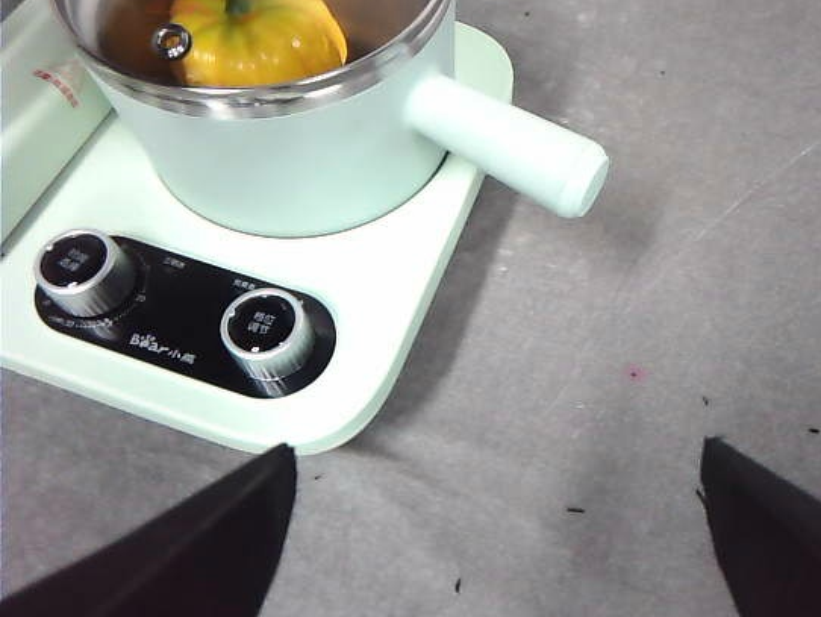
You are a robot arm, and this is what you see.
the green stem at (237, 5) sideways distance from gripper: 0.12 m left.
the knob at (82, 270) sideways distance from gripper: 0.17 m left.
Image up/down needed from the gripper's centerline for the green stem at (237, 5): Up.
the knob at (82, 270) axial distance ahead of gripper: 0.16 m.
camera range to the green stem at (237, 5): 0.31 m.
